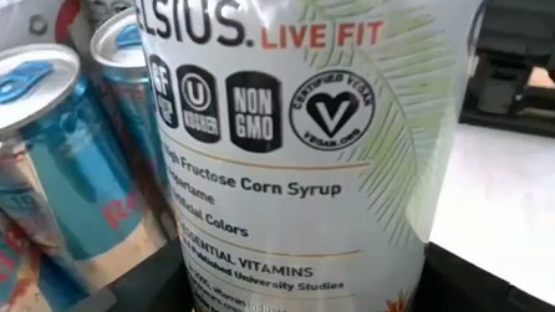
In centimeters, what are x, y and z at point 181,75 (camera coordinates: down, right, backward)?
(-1.1, -1.3, -5.4)

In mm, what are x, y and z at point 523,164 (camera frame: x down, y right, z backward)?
(10, 268, -457)

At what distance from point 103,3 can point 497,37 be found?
0.400 meters

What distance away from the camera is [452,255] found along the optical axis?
0.090m

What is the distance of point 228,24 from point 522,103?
0.538m

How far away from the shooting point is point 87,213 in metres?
0.145

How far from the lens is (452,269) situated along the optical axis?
0.083 metres

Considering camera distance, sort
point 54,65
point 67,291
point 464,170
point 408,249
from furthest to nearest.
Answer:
point 464,170 > point 67,291 > point 54,65 > point 408,249

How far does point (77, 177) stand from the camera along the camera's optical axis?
0.450 ft

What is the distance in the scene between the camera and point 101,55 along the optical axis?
14.6 cm

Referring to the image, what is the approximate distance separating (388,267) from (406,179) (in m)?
0.017

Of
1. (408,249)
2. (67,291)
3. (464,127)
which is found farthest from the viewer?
(464,127)

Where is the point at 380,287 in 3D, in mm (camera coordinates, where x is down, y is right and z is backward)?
(23, 18, -69)

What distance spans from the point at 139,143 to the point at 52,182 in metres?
0.039

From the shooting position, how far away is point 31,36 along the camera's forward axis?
0.155 metres

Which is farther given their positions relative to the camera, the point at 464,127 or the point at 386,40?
the point at 464,127

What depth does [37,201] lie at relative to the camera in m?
0.133

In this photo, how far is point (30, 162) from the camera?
0.123 metres

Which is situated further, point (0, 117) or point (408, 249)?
point (0, 117)

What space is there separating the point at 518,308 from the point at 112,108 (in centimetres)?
14.2

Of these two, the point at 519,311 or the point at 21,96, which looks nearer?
the point at 519,311

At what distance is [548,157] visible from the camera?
0.463 m

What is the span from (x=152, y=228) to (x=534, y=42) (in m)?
0.412
